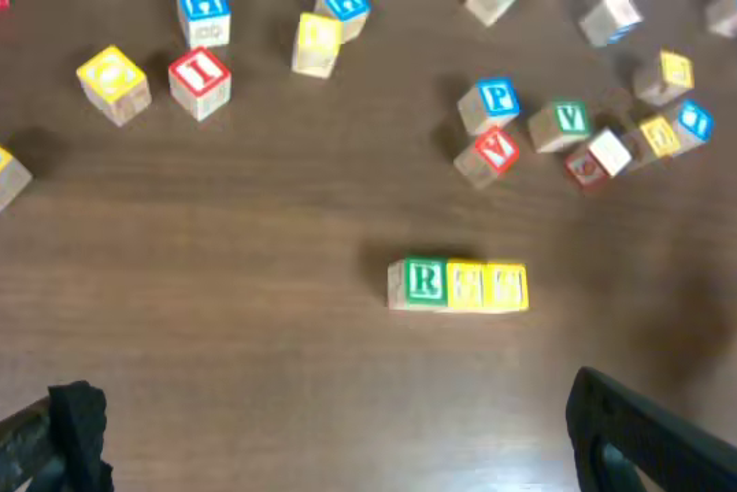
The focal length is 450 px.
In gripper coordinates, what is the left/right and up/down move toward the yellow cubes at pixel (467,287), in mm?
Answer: 98 mm to the right; 81 mm down
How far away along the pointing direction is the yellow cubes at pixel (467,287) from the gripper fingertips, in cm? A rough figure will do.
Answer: 18 cm
